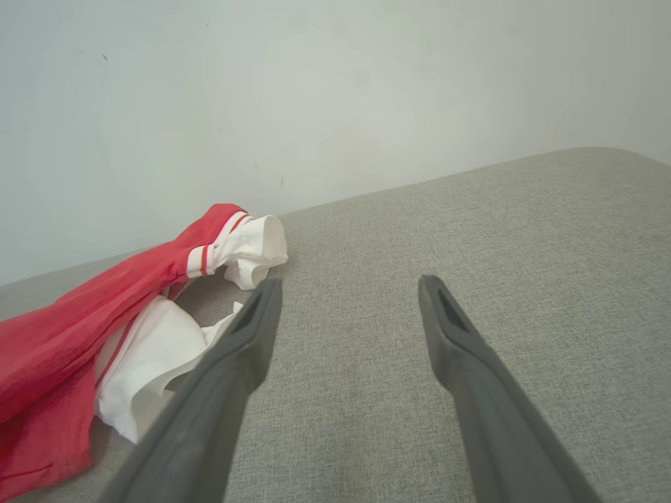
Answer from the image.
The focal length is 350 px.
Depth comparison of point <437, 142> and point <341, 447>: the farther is point <437, 142>.
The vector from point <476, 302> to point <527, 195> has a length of 6.6 inches.
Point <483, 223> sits 11.6 inches from the camera.
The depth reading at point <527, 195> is 12.6 inches.
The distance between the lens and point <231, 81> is 21.4 inches.
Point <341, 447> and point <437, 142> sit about 20.3 inches from each other.
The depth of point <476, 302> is 8.4 inches.
